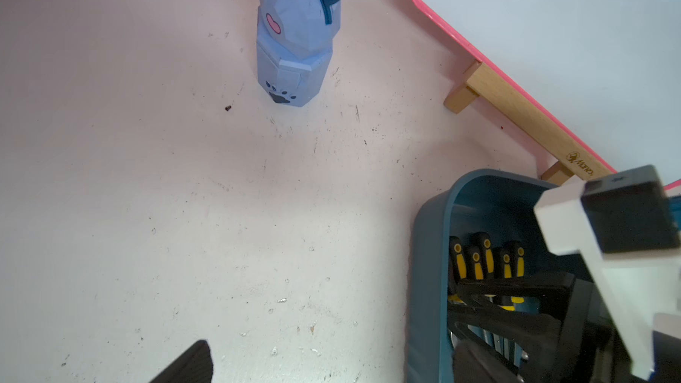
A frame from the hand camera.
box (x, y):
(x=427, y=303)
